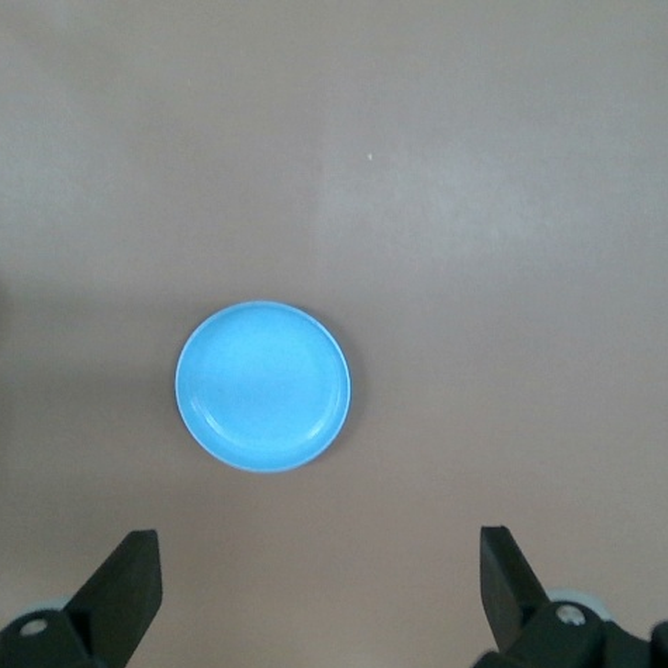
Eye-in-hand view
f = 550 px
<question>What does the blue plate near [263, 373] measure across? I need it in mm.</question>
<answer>Probably around 196 mm.</answer>
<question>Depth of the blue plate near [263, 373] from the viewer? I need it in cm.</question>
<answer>Estimated at 62.9 cm.</answer>
